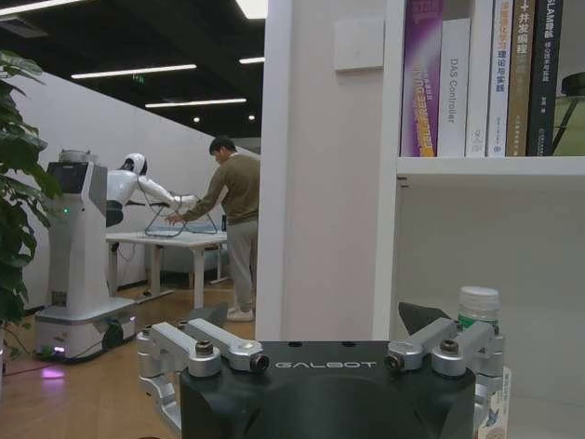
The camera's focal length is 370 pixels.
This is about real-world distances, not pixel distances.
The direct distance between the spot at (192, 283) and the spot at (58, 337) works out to 215.4 centimetres.
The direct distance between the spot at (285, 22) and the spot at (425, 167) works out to 45.3 centimetres.
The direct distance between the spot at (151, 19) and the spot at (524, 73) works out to 541.4 centimetres.
